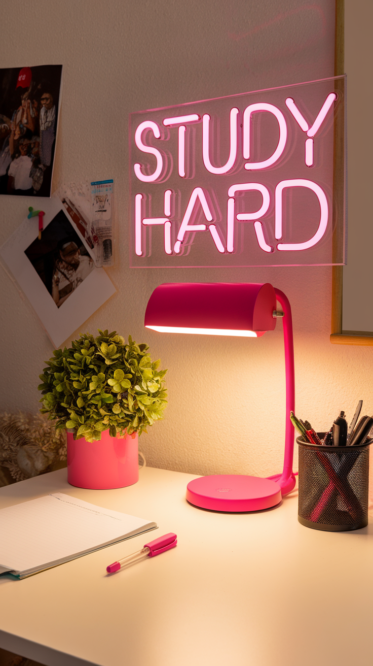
What is the depth value of the pink pen seen at (145,551) (feet)? Reply in plain English. Answer: Approximately 3.6 feet.
What is the depth value of the neon letter seen at (306,125) (feet)? Reply in plain English. Answer: Approximately 4.2 feet.
What is the depth value of the pink desk lamp seen at (244,322) (feet)? Reply in plain English. Answer: Approximately 4.0 feet.
What is the depth value of the pink plant pot seen at (102,461) (feet)? Reply in plain English. Answer: Approximately 4.4 feet.
What is the depth value of pixel (156,10) (feet)? Reply in plain English. Answer: Approximately 4.9 feet.
What is the depth value of pixel (243,352) (feet)? Reply in plain English. Answer: Approximately 4.7 feet.
